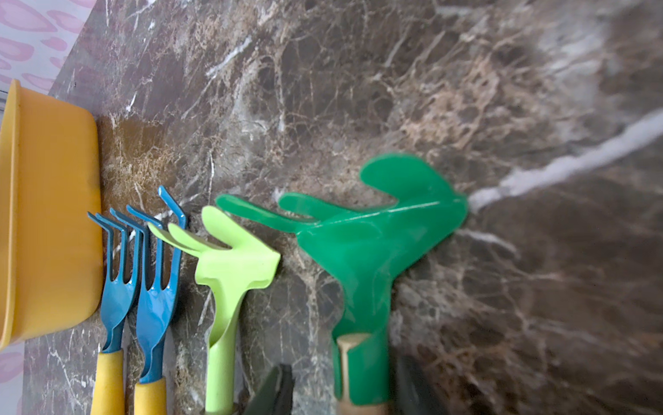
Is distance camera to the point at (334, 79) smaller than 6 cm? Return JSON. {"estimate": false}
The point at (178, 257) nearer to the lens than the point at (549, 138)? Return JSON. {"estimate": false}
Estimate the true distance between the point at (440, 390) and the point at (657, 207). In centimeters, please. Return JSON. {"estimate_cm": 7.2}
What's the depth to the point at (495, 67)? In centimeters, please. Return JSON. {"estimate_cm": 8.7}
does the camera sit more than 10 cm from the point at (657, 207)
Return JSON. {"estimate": false}
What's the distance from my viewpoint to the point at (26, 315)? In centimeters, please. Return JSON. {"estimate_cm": 24.3}
